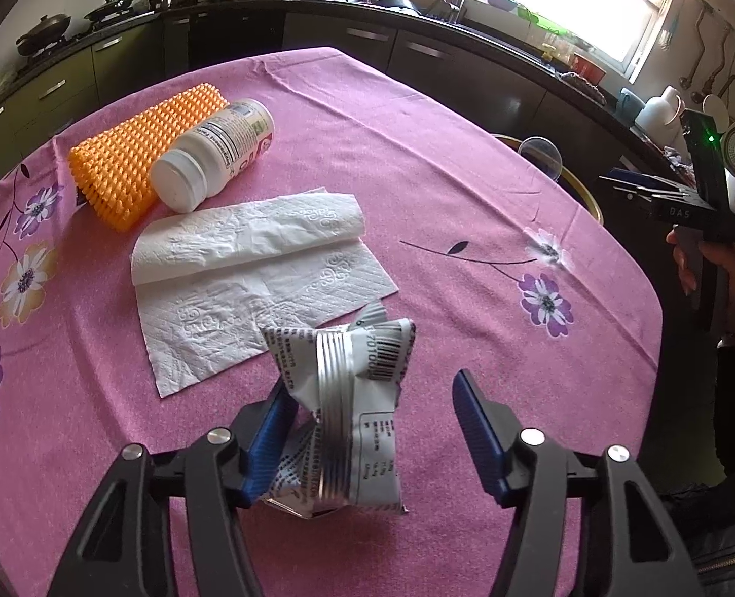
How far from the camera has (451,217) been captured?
0.202 meters

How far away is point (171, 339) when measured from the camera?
121 millimetres

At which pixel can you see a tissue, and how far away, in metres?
(258, 269), 0.150 metres

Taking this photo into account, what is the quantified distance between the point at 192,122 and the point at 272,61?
0.210m

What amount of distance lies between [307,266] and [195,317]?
0.203 feet

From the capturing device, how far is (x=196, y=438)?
0.103m

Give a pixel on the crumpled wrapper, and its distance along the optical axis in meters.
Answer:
(339,412), 0.085 meters

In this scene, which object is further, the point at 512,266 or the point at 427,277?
the point at 512,266

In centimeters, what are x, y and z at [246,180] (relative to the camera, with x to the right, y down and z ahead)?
(-8.1, -7.9, 18.7)

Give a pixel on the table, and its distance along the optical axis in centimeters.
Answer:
(430, 168), 23.3 centimeters

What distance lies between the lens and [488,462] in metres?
0.072

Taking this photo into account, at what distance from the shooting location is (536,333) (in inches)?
6.39

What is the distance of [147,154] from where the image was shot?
14.7 centimetres

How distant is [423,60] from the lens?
611 mm

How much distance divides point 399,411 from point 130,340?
0.130 meters

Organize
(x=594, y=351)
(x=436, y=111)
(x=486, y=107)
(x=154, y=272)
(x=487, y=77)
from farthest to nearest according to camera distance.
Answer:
(x=486, y=107) → (x=487, y=77) → (x=436, y=111) → (x=594, y=351) → (x=154, y=272)

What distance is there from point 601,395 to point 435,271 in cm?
13.4

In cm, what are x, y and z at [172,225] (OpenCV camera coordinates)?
(-11.0, -4.1, 14.7)

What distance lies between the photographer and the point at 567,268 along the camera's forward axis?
202 millimetres

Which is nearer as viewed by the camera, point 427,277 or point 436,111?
point 427,277
